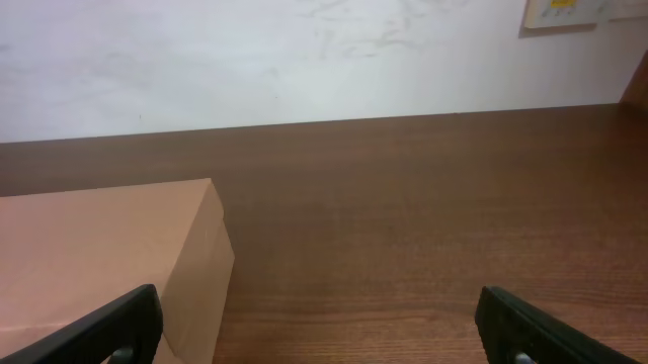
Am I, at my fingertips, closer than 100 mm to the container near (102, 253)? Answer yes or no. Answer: No.
